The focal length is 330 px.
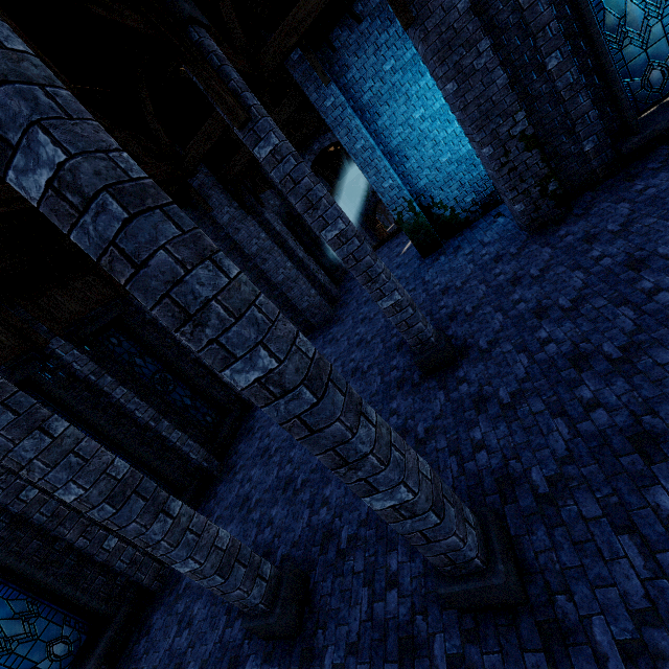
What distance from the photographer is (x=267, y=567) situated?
4.73 meters

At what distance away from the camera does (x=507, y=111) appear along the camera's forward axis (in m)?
7.14

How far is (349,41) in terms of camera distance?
963cm

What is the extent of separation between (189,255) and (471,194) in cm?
1142

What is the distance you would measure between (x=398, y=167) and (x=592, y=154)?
5.29 metres

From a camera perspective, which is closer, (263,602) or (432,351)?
(263,602)

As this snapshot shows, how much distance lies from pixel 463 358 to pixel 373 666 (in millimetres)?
4785

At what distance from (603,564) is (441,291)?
23.5 feet

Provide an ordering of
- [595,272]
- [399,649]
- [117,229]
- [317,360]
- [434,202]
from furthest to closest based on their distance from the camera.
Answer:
1. [434,202]
2. [595,272]
3. [399,649]
4. [317,360]
5. [117,229]

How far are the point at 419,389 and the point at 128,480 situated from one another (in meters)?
5.05

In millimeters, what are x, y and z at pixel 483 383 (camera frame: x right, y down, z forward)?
(2543, 830, 5711)

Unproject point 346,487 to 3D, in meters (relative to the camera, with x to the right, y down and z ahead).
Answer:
(0.22, 2.78, 6.06)

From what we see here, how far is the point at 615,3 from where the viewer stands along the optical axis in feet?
22.0

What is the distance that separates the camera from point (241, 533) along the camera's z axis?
23.5 ft

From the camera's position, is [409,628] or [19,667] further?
[19,667]

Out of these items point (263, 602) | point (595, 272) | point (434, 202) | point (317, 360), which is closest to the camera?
point (317, 360)

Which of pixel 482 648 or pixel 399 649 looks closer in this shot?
pixel 482 648

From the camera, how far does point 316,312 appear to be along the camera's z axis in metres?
14.1

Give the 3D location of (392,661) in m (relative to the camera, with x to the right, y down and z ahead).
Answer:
(0.62, 3.51, 3.59)

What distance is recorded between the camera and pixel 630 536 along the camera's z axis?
3066 millimetres

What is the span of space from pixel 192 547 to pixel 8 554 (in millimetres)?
5071

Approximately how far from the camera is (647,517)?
10.1 feet

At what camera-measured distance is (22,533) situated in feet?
21.6
